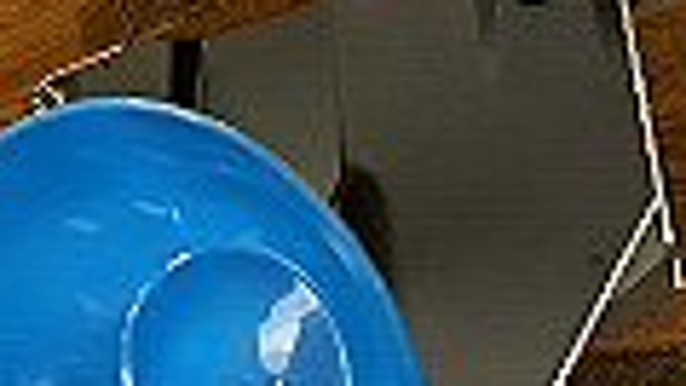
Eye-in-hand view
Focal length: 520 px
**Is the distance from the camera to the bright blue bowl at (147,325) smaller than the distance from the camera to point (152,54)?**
Yes.

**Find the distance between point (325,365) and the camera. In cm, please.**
Around 16.7 centimeters.

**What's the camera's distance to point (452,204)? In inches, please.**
About 16.3 inches from the camera.

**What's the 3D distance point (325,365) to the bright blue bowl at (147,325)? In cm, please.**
The distance is about 6.9 centimeters.

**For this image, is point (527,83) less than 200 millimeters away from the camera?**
No.

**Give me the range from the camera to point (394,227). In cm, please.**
42.7 centimeters or so.

